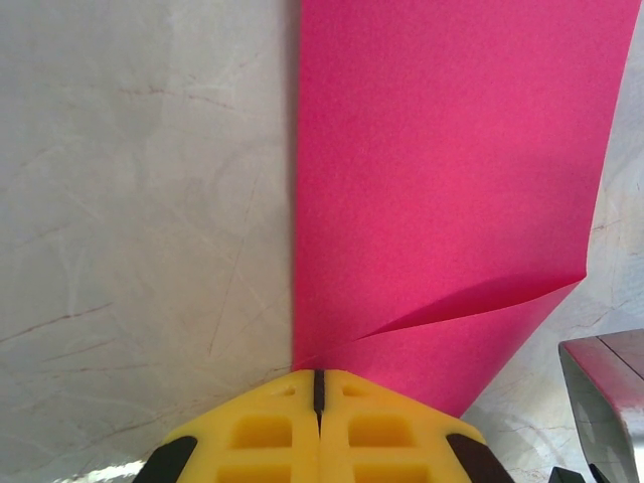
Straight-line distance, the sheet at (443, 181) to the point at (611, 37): 68 millimetres.
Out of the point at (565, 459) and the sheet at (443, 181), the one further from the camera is the point at (565, 459).
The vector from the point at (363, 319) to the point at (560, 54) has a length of 83 millimetres.
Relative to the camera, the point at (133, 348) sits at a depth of 68 millimetres.
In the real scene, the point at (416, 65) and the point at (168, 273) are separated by 61 millimetres, point to point.
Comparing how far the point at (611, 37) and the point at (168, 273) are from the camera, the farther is the point at (611, 37).
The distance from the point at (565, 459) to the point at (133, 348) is 253 millimetres.
